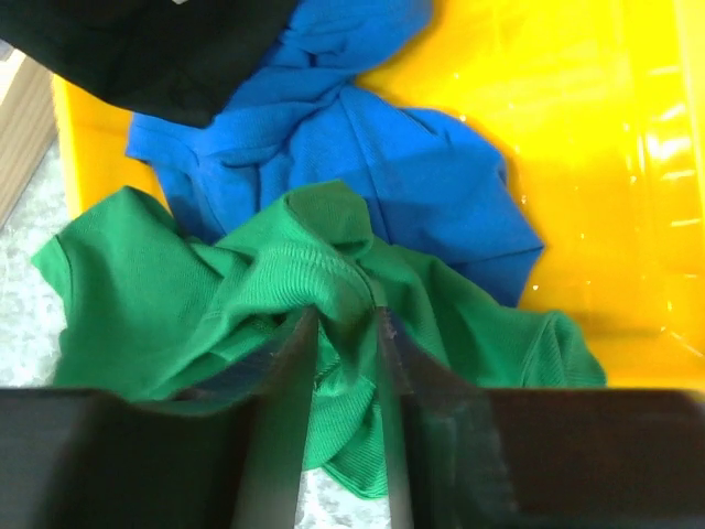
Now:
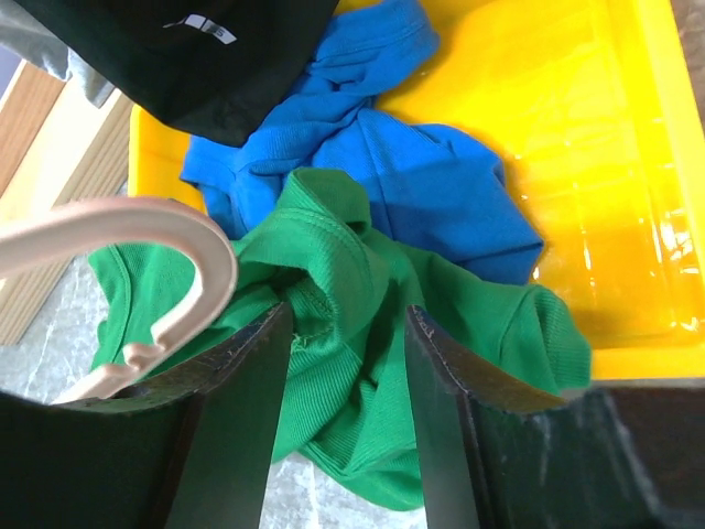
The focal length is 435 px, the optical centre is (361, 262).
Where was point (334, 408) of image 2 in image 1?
[350, 432]
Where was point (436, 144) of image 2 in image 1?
[433, 135]
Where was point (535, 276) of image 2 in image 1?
[534, 278]
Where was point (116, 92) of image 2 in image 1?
hidden
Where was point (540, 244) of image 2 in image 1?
[541, 247]
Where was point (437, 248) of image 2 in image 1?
[435, 249]
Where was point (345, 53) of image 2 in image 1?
[325, 21]
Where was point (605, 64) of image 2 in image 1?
[613, 54]
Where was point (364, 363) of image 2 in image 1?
[377, 386]
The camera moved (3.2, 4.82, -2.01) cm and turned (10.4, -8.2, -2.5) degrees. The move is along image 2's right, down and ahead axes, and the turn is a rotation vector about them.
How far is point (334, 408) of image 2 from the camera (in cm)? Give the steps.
Same point in image 1: (350, 432)
Lens distortion: small
With the camera's turn undone = (350, 432) rotated by (-10.4, 8.2, 2.5) degrees = (405, 533)
Disparity in y = 533 - 408 = 125 px
Pixels from centre = 533 - 262 = 271 px
Depth = (focal length * move down - pixels from centre * move ahead) / disparity = (435 * 4.82 - 271 * (-2.01)) / 125 = (2096.7 - (-544.71)) / 125 = 2641.41 / 125 = 21.1 cm
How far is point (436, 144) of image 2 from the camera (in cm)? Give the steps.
Same point in image 1: (433, 135)
Lens distortion: small
With the camera's turn undone = (433, 135) rotated by (-10.4, 8.2, 2.5) degrees = (499, 219)
Disparity in y = 219 - 144 = 75 px
Pixels from centre = 219 - 262 = -43 px
Depth = (focal length * move down - pixels from centre * move ahead) / disparity = (435 * 4.82 - (-43) * (-2.01)) / 75 = (2096.7 - 86.43) / 75 = 2010.27 / 75 = 26.8 cm
